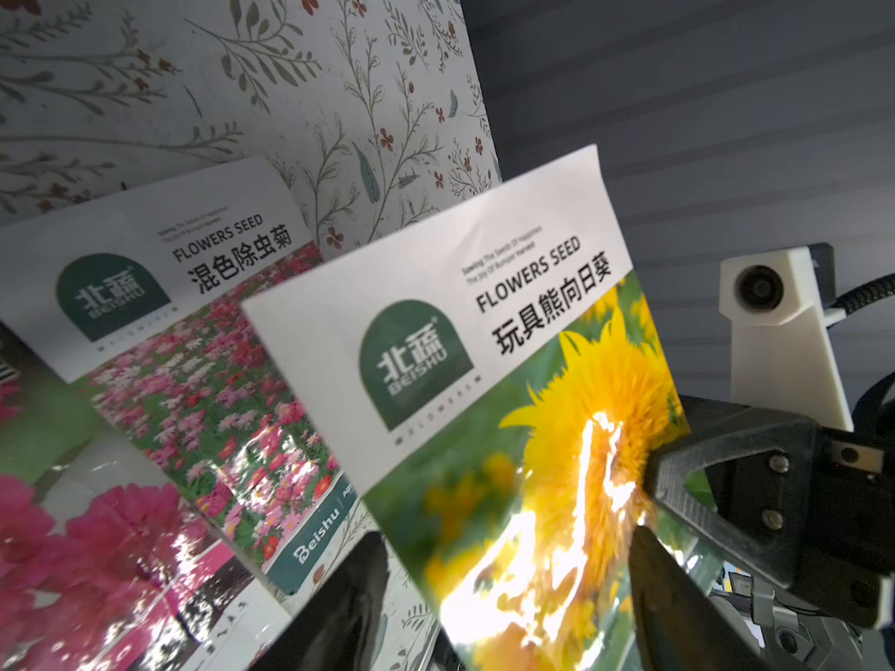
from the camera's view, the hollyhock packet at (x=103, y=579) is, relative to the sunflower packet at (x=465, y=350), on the left.
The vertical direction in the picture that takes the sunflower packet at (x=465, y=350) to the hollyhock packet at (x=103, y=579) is down.
